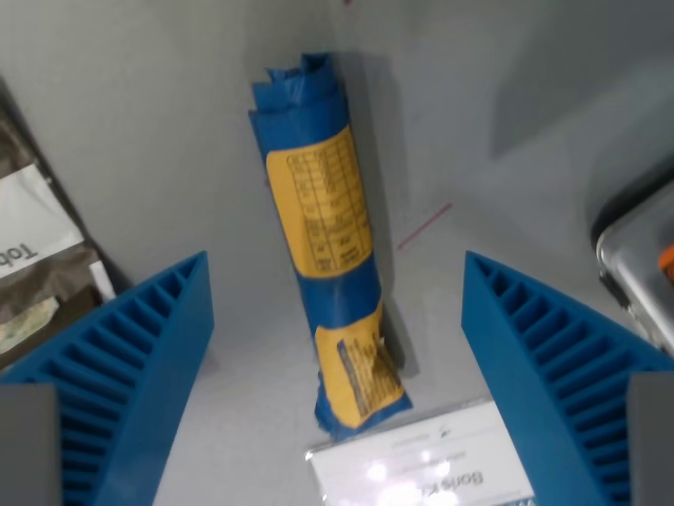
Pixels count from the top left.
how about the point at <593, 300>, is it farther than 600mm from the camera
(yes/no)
No
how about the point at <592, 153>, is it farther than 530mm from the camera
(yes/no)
No
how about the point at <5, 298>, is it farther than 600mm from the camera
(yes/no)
No
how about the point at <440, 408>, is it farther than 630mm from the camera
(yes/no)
No
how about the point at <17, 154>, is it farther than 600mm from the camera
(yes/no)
No
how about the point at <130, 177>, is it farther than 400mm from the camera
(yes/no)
No
